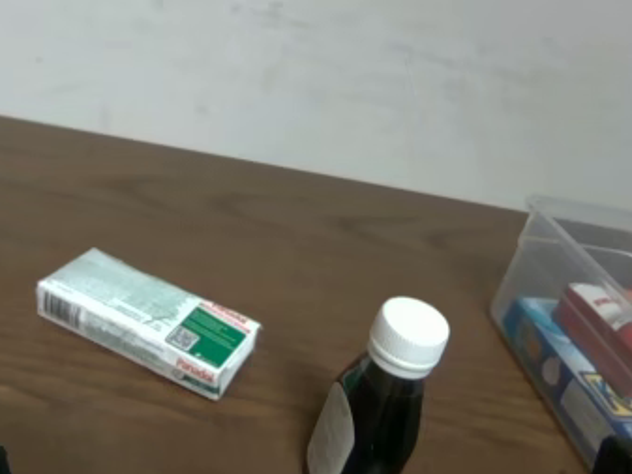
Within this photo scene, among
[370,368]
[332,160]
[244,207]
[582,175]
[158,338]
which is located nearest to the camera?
[370,368]

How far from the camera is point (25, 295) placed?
364 millimetres

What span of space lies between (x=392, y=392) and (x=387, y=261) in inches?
10.89

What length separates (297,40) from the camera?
561mm

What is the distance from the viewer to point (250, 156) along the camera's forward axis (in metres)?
0.618

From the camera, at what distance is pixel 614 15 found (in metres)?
0.591

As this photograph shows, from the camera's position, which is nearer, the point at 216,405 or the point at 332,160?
the point at 216,405

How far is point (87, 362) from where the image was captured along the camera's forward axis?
1.085 feet

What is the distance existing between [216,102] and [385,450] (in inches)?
16.10

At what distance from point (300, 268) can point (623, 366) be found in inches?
8.99

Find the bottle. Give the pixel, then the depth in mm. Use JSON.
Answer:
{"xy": [376, 422], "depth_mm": 257}

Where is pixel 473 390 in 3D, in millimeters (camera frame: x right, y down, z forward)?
(103, 101, 403)

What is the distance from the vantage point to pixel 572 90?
628 mm

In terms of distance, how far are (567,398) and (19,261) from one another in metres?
0.367

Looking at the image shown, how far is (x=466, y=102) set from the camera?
2.029ft

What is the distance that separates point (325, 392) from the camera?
0.364 m

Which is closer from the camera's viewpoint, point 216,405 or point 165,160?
point 216,405

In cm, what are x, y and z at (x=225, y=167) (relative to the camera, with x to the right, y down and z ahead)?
(-8.9, -6.8, 59.6)
